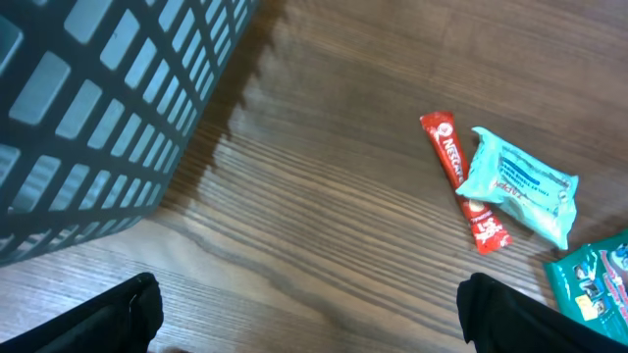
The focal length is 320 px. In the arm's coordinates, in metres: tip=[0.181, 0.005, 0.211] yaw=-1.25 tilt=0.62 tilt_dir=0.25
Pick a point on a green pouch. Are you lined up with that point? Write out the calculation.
Green pouch: at (587, 276)
Going straight down, the gripper lands at: (302, 246)
Gap right in the image ≈ 0.283 m
Gap up in the image ≈ -0.028 m
Image right, in the arm's axes = (cos(yaw), sin(yaw)) = (cos(-1.25), sin(-1.25)) = (0.315, -0.949)
Image up, in the arm's axes = (-sin(yaw), cos(yaw)) = (0.949, 0.315)
Move = gap right × image right + gap up × image up = 0.283 × (0.315, -0.949) + (-0.028) × (0.949, 0.315) = (0.063, -0.277) m
Target = tip + move = (0.181, 0.005) + (0.063, -0.277) = (0.244, -0.272) m
Distance to move = √(0.063² + (-0.277)²) = 0.284 m
Lined up (within 0.02 m)? 0.284 ≥ 0.02, so no
